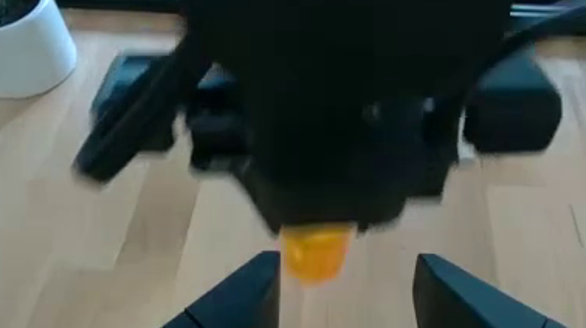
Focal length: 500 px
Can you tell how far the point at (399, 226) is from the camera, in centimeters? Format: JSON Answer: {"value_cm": 39.4}
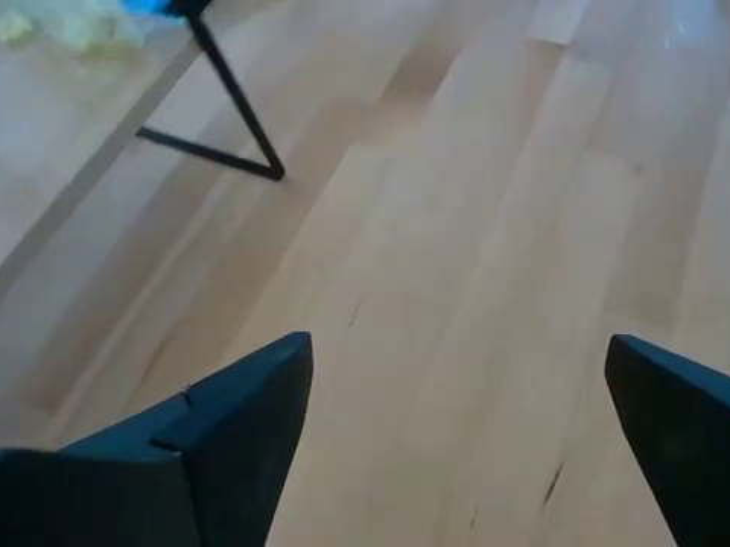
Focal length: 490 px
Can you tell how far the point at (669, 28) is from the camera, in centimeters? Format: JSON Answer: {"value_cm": 43.4}
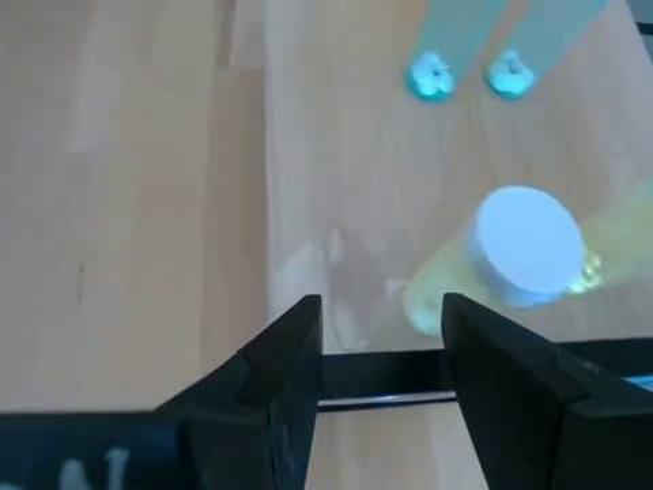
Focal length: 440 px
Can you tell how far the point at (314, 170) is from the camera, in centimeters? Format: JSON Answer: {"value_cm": 16.8}
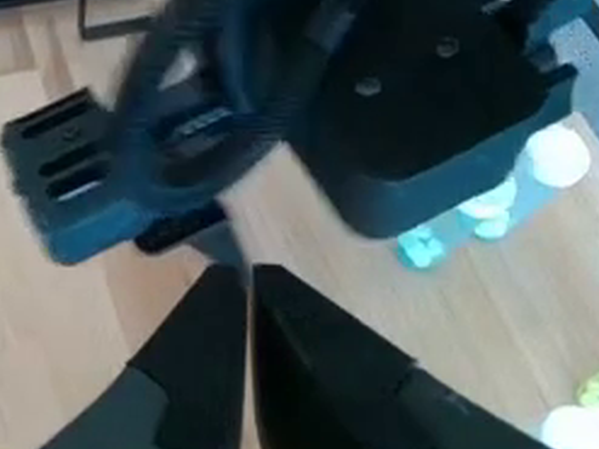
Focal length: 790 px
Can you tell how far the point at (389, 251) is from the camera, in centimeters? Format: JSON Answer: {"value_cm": 36.2}
